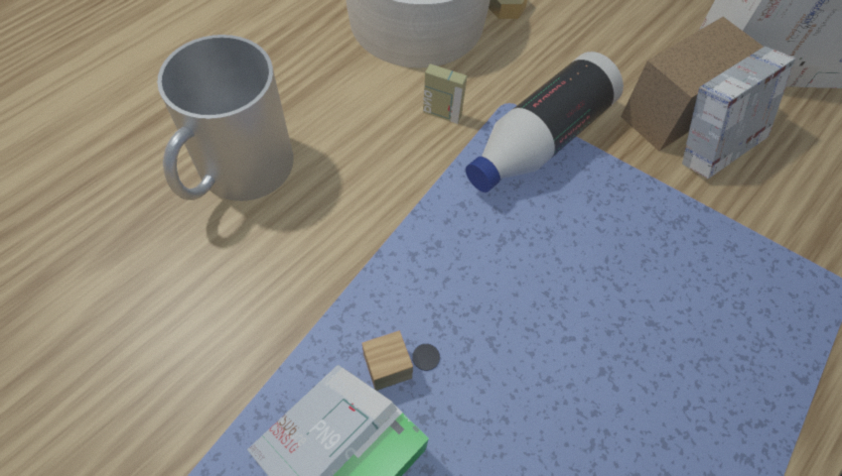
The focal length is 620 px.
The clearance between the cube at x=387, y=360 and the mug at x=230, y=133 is 0.179 meters.
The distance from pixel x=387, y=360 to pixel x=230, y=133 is 0.212 meters.
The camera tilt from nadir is 30°.
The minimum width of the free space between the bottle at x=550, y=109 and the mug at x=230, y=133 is 0.160 meters.
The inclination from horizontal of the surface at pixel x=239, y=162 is 90°.
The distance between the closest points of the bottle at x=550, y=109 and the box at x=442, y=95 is 0.042 meters.
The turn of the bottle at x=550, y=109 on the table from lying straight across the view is 45°.
